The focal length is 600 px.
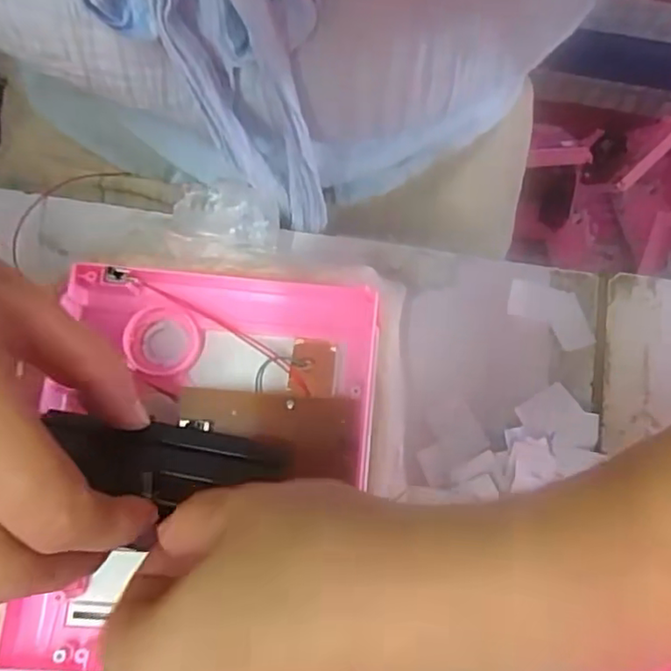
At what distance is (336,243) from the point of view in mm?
322

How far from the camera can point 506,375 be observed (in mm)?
306

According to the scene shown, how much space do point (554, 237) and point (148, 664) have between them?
927mm

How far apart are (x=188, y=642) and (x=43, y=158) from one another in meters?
0.352

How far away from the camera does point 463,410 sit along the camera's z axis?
300 mm

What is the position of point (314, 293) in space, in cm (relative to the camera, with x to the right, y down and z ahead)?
(-0.7, -1.8, 27.8)

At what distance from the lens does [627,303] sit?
298 millimetres

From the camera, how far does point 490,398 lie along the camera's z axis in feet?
0.993

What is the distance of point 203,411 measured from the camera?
259 mm

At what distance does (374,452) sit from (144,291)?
0.122 metres

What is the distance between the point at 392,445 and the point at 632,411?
12.5 centimetres

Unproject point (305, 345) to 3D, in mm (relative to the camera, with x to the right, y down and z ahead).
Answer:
(-11, 6, 277)

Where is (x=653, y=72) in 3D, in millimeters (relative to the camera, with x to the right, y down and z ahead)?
(509, -412, 922)

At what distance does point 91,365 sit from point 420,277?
16.8cm

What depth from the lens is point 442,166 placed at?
0.404 m

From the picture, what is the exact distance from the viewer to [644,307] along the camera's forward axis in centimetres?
29.7

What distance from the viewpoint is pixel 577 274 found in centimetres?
31.3

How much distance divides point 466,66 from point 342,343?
0.413 feet
